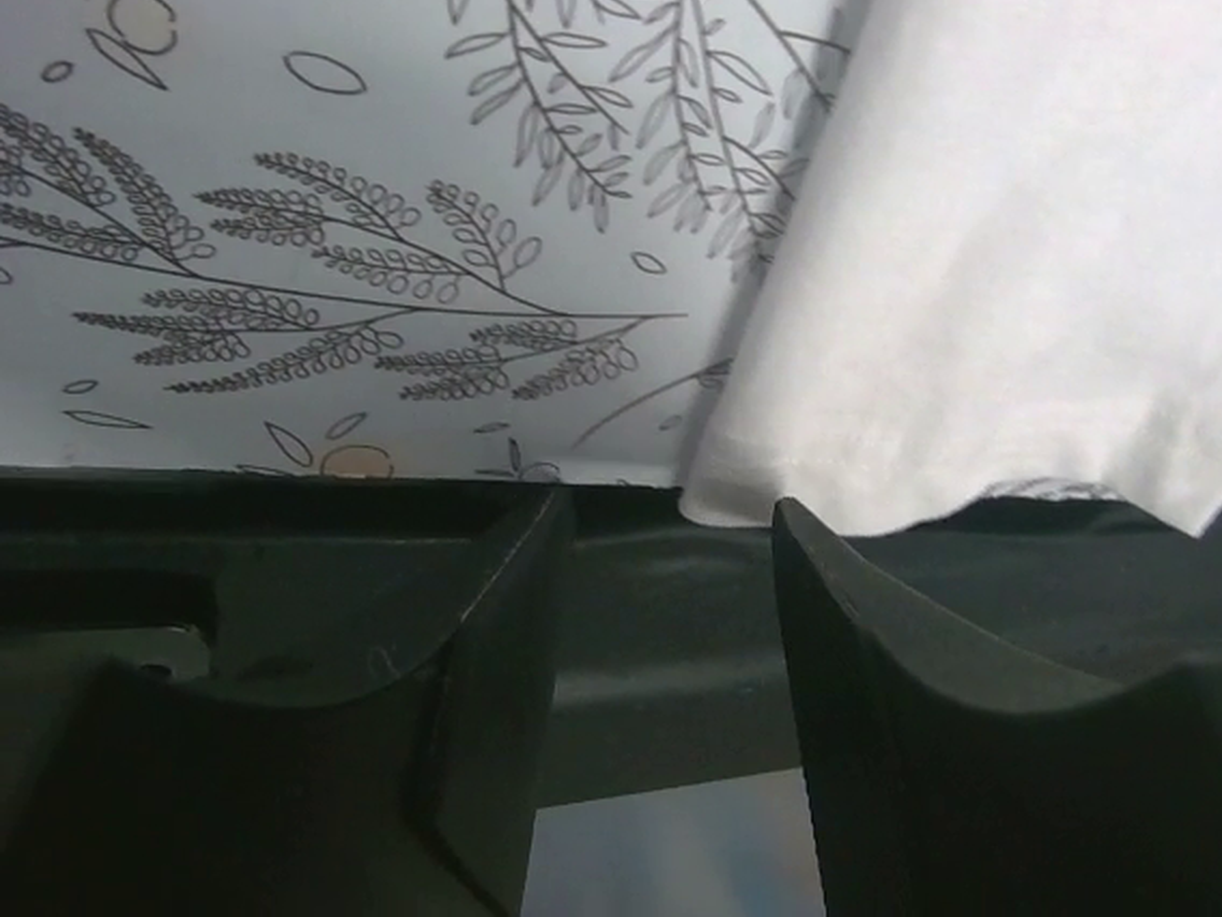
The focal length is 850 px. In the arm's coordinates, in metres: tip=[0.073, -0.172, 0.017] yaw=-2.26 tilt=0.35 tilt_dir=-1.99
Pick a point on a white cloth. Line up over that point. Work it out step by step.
White cloth: pixel (1078, 255)
Going straight down, the gripper lands at: (653, 485)
Offset right in the image ≈ 0.067 m
Offset up in the image ≈ 0.043 m
Image right, in the arm's axes = (cos(yaw), sin(yaw)) = (cos(-2.26), sin(-2.26)) = (-0.636, -0.772)
Image up, in the arm's axes = (-sin(yaw), cos(yaw)) = (0.772, -0.636)
Move = offset right * image right + offset up * image up = 0.067 * (-0.636, -0.772) + 0.043 * (0.772, -0.636) = (-0.009, -0.079) m
Target = tip + move = (0.073, -0.172) + (-0.009, -0.079) = (0.064, -0.251) m
Length of the move = sqrt((-0.009)^2 + (-0.079)^2) = 0.080 m
Lined up already (within 0.02 m)? 0.080 >= 0.02, so no
